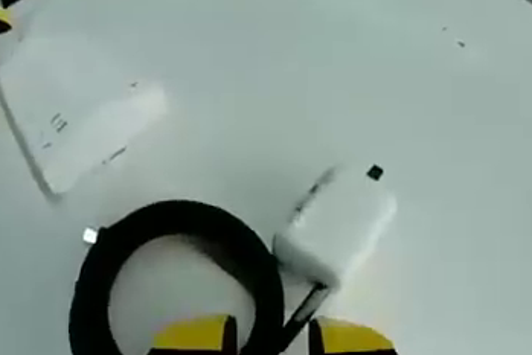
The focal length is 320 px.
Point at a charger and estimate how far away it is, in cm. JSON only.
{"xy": [334, 224], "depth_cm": 13.0}
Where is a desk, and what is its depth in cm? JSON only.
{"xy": [520, 122], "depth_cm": 24.4}
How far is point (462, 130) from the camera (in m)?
0.23
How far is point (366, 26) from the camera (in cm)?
32.2
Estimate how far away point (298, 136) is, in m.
0.21
